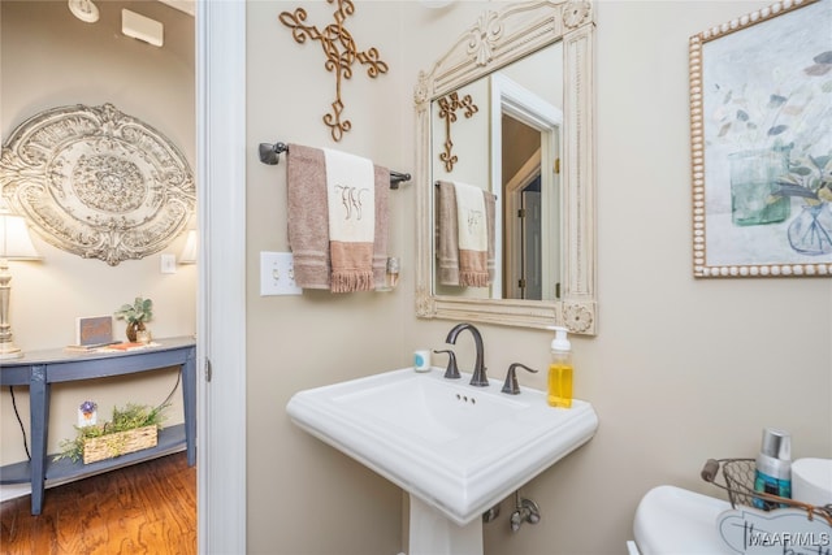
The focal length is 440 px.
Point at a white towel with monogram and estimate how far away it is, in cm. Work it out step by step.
Location: (350, 220)
Endpoints: (347, 154), (354, 290)
Span in the image = sqrt((354 - 347)^2 + (290 - 154)^2) = 136 px
True span ≈ 37.4 cm
Depth = focal length * true span / span in the image = 440 * 37.4 / 136 = 121.0 cm
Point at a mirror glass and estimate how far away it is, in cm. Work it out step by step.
Location: (511, 169)
Endpoints: (503, 68), (514, 296)
Span in the image = sqrt((514 - 503)^2 + (296 - 68)^2) = 228 px
True span ≈ 62.3 cm
Depth = focal length * true span / span in the image = 440 * 62.3 / 228 = 120.2 cm
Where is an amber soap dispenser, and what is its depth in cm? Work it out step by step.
Location: (560, 371)
Endpoints: (559, 407), (560, 328)
Span in the image = sqrt((560 - 559)^2 + (407 - 328)^2) = 79 px
True span ≈ 18.3 cm
Depth = focal length * true span / span in the image = 440 * 18.3 / 79 = 101.9 cm
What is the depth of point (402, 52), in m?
1.47
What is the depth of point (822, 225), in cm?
79.3
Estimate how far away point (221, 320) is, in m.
1.10
